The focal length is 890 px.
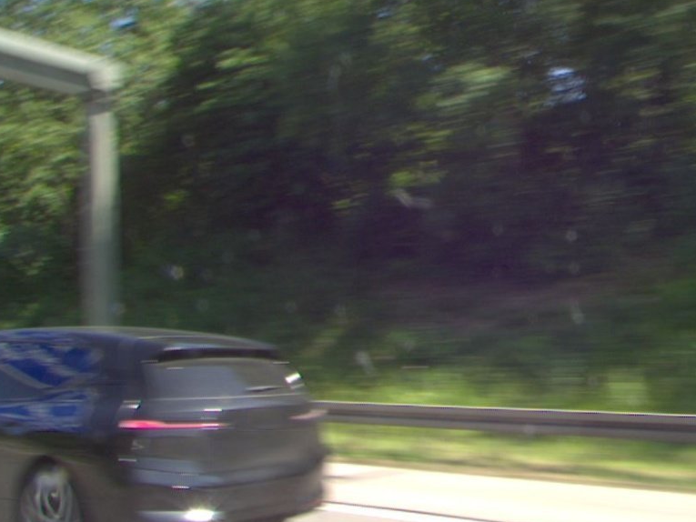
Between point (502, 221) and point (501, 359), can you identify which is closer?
point (501, 359)

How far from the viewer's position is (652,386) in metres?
13.3

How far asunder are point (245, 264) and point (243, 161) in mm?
3814

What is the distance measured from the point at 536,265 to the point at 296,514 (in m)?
14.9

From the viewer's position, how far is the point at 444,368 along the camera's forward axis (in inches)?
691

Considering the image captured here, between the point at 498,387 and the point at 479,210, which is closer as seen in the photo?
the point at 498,387

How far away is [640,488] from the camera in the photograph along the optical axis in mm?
9468

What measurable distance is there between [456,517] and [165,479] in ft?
11.4

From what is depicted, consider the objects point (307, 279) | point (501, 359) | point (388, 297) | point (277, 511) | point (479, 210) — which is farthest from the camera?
point (307, 279)

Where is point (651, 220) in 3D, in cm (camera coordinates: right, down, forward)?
(694, -92, 1977)

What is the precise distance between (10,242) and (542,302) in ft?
72.1

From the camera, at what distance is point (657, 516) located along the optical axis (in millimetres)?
7847

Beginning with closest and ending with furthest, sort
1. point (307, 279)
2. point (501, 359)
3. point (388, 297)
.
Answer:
point (501, 359) → point (388, 297) → point (307, 279)

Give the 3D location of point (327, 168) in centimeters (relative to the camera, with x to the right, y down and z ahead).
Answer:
(-48, -253, 2647)

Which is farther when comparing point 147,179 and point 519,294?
point 147,179

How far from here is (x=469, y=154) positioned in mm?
20258

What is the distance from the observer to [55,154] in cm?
2833

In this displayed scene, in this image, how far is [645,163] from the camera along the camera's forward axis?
2056 centimetres

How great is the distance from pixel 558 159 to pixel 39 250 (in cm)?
1916

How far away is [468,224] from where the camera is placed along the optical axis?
20706mm

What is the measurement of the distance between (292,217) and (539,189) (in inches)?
363

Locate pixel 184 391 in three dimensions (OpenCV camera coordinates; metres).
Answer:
(-0.99, 0.78, 5.73)

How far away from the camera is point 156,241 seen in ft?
102
